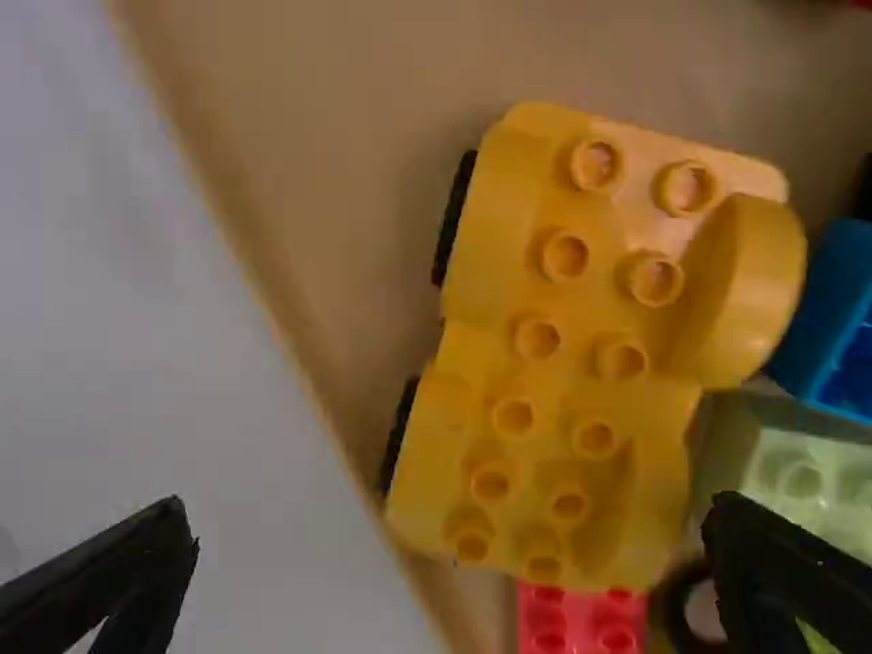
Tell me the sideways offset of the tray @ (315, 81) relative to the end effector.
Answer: 3.0 centimetres to the left
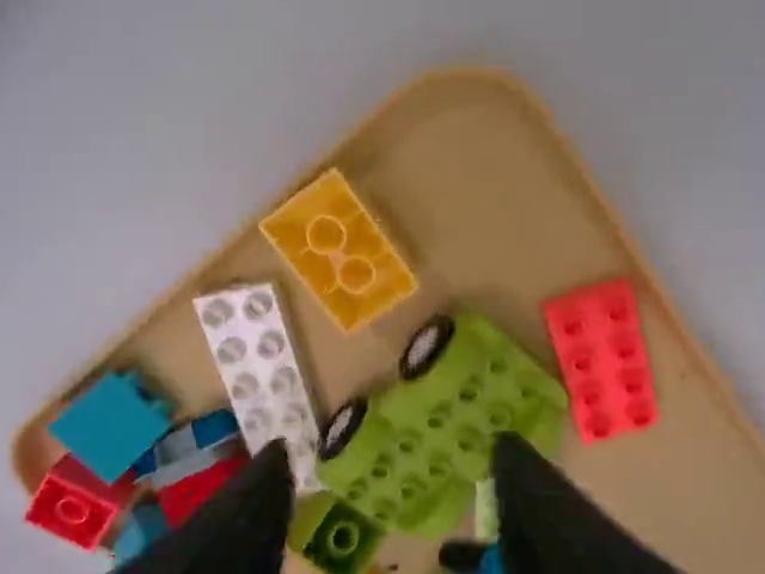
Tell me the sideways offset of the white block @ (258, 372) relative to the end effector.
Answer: 5.5 centimetres to the left
